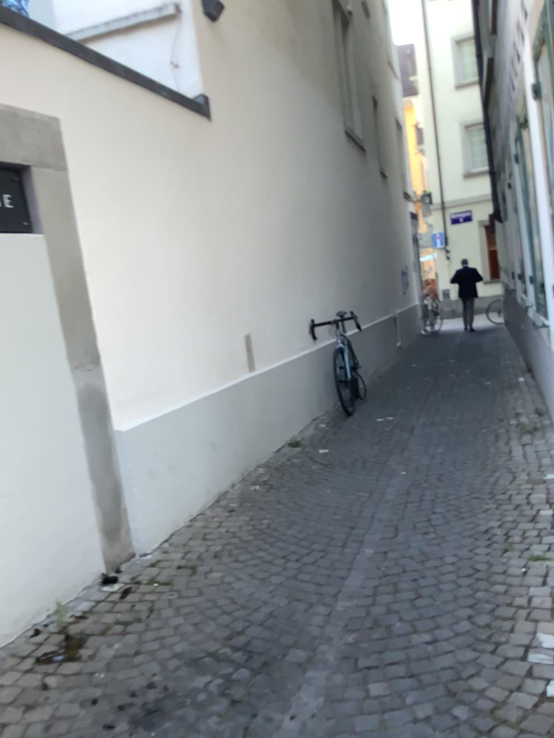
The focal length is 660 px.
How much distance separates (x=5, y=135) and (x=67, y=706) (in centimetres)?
218

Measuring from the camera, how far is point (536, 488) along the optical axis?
3557 millimetres

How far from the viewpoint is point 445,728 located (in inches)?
71.3

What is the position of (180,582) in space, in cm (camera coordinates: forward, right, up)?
(295, -43, -95)

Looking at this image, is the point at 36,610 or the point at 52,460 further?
the point at 52,460

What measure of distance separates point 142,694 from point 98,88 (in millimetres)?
2825

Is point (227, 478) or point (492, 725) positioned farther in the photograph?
point (227, 478)

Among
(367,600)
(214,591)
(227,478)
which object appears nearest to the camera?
(367,600)

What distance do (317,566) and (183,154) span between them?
2.72 meters

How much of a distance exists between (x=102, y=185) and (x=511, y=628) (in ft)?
8.84

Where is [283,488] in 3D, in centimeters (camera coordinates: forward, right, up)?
(428, 4, -77)

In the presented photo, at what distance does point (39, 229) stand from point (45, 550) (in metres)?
1.38

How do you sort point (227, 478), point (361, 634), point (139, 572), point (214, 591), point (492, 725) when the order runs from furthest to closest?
point (227, 478) > point (139, 572) > point (214, 591) > point (361, 634) > point (492, 725)

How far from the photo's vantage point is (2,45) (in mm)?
2768

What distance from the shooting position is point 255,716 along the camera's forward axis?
1.99 meters

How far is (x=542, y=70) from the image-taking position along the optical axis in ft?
10.3

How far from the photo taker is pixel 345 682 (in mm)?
2102

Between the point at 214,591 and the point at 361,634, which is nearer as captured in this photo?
the point at 361,634

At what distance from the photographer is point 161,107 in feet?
13.3

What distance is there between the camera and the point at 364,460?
4.78 m

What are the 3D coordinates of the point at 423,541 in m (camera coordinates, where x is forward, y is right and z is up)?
(3.15, 0.70, -0.82)

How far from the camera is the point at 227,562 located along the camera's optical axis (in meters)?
3.13

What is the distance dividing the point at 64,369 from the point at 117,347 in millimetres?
424
